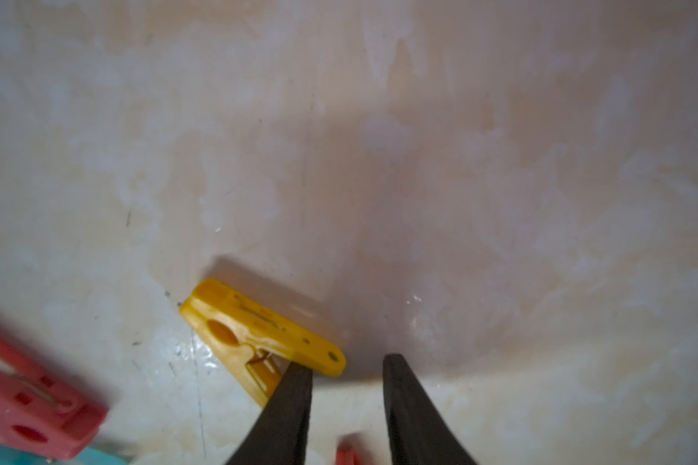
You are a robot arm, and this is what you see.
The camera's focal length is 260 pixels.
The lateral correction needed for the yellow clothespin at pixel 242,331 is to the left.
